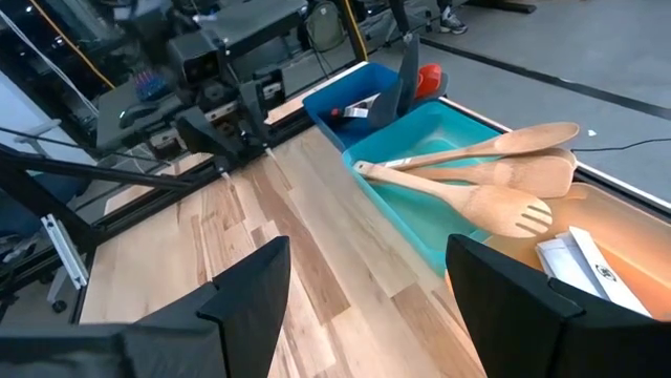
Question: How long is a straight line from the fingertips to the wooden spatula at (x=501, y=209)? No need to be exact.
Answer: 11 in

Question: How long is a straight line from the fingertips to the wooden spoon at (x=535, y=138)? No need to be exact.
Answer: 14 in

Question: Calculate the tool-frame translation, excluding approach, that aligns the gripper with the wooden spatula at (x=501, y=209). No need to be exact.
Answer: 6 in to the right, then 3 in down

